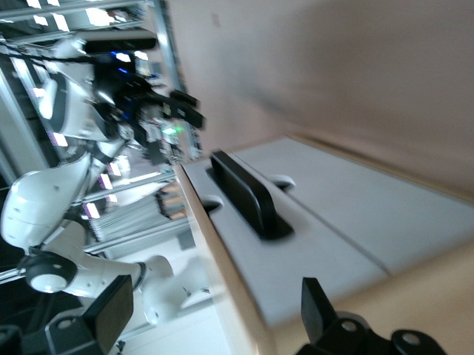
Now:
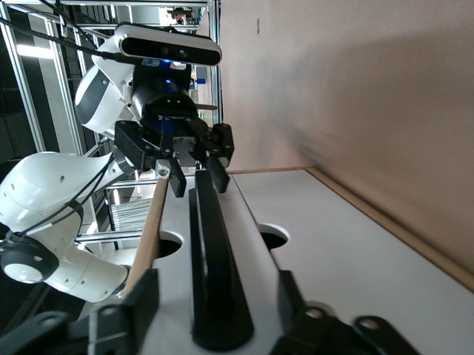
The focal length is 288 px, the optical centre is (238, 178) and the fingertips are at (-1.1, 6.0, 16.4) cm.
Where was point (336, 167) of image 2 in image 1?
[312, 129]
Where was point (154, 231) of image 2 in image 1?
[199, 198]
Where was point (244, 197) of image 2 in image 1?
[248, 164]
